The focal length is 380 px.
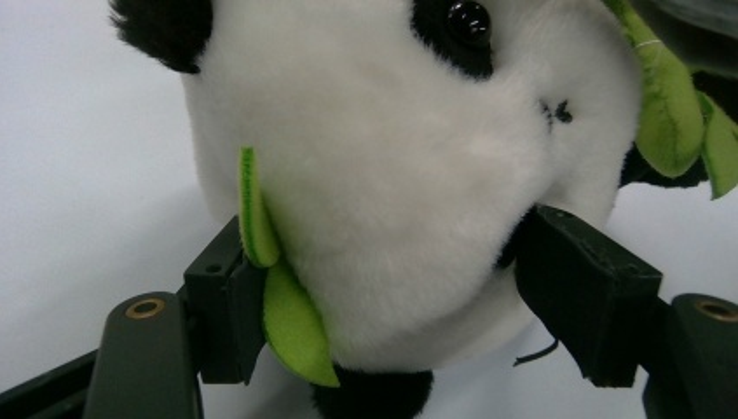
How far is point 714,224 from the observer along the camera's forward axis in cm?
29.6

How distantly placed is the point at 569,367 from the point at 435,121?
0.449ft

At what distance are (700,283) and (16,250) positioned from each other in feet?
1.128

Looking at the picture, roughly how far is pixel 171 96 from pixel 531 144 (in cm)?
16.2

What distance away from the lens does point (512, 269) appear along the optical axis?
96 millimetres

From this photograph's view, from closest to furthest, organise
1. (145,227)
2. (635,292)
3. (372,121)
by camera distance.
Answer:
(635,292) → (372,121) → (145,227)

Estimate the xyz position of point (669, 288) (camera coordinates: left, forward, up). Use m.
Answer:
(-0.178, 0.223, -0.047)

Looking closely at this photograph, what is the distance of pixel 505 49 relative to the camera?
0.095 m

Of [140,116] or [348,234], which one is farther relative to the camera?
[140,116]

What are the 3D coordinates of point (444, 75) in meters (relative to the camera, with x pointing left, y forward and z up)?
(-0.018, 0.093, 0.033)

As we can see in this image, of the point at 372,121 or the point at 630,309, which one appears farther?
the point at 372,121

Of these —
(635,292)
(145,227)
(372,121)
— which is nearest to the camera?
(635,292)

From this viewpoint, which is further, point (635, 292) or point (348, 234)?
point (348, 234)

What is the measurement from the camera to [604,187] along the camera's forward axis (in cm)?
9.6

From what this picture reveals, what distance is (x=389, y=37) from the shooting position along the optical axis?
0.090 m

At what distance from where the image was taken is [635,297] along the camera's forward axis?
65mm

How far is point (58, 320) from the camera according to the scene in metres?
0.109

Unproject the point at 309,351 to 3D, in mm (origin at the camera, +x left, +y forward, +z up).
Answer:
(13, 83, -31)

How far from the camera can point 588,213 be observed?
0.098m

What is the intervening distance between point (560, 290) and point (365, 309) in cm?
4.5

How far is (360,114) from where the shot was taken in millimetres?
89

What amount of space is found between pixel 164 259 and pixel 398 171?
0.092 m

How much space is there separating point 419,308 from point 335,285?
0.062 feet
